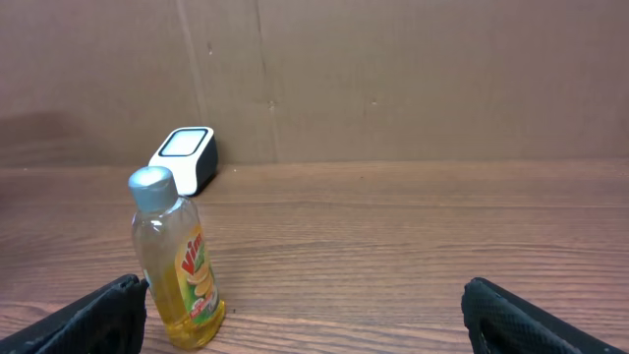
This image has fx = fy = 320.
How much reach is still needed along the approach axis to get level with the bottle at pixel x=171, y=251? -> 128 millimetres.
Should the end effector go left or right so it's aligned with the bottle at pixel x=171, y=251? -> Left.
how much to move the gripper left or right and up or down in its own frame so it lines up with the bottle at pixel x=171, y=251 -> 110 millimetres left, 85 millimetres down.
